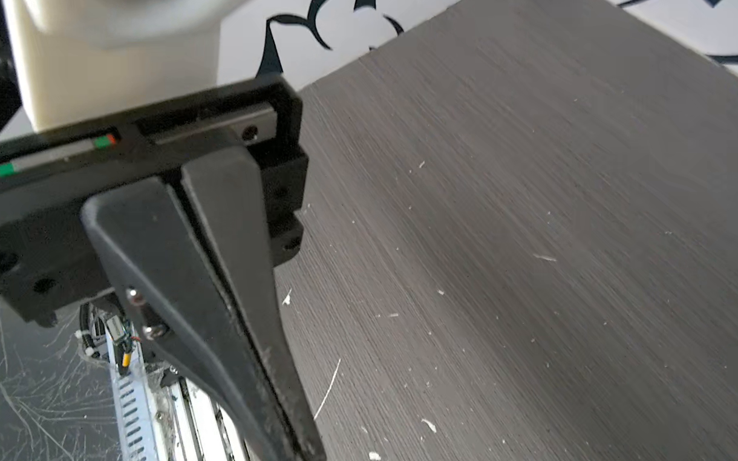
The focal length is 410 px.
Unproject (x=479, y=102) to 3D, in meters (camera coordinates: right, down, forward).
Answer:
(0.148, -0.165, 0.614)

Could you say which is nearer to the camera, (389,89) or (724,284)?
(724,284)

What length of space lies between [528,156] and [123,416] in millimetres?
568

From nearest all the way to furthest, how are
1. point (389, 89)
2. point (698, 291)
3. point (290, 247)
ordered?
1. point (290, 247)
2. point (698, 291)
3. point (389, 89)

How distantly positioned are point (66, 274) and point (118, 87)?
5.2 centimetres

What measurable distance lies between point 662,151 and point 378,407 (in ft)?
1.421

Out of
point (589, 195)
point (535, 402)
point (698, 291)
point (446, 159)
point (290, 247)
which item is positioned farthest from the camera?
point (446, 159)

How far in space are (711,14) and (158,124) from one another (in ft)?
2.426

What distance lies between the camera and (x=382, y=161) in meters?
0.577

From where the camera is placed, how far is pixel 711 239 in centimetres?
46.8

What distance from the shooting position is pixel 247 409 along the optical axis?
8.9 cm

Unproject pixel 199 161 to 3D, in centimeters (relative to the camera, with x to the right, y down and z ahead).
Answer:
(-4.5, -1.7, 10.3)

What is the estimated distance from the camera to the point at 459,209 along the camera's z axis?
1.710 ft

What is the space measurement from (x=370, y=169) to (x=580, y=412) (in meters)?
0.354

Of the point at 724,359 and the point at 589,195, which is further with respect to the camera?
the point at 589,195

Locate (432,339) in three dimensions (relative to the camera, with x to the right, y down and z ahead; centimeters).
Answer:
(6.4, 10.9, 43.5)

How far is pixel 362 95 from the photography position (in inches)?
25.68

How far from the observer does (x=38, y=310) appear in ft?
0.359

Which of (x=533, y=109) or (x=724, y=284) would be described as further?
(x=533, y=109)

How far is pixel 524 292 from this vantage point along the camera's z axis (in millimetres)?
455

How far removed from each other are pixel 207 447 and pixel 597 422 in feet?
1.227

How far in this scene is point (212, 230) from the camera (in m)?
0.098

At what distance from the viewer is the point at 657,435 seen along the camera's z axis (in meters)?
0.374
